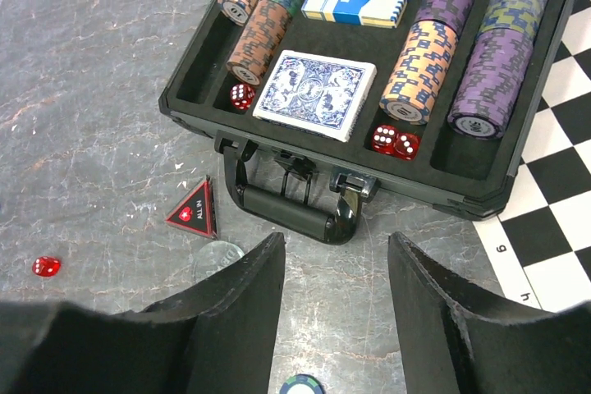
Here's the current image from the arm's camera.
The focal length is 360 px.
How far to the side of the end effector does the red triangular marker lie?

My estimate is 14.4 cm to the left.

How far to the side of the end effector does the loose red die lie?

My estimate is 32.2 cm to the left.

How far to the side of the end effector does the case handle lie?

My estimate is 4.6 cm to the left.

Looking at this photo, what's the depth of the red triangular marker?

The depth is 35.6 cm.

